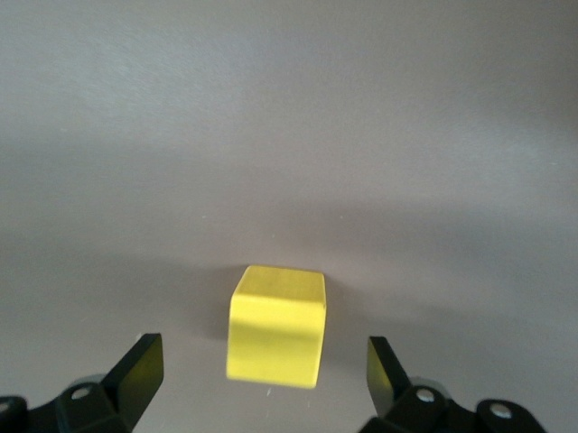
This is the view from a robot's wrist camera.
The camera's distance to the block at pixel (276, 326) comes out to 0.179m.
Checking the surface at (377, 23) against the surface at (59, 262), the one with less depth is the surface at (377, 23).
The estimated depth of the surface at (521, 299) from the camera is 0.222m.
